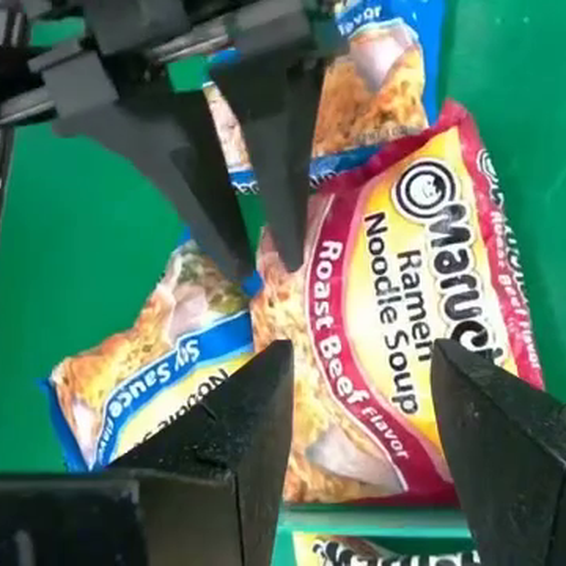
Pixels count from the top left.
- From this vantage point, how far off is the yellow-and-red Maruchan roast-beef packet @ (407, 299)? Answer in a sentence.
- The camera is separated from the yellow-and-red Maruchan roast-beef packet @ (407, 299) by 0.177 meters.
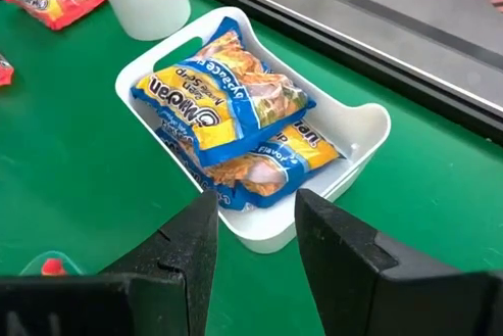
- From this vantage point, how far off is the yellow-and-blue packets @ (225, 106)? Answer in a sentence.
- The camera is separated from the yellow-and-blue packets @ (225, 106) by 0.257 meters.
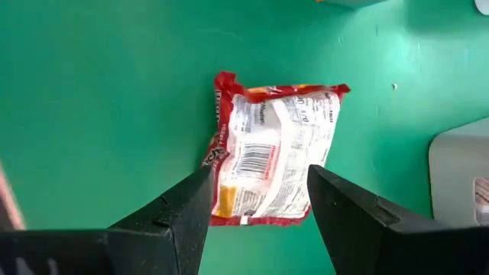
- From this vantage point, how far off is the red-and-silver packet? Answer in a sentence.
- The camera is separated from the red-and-silver packet by 0.191 meters.
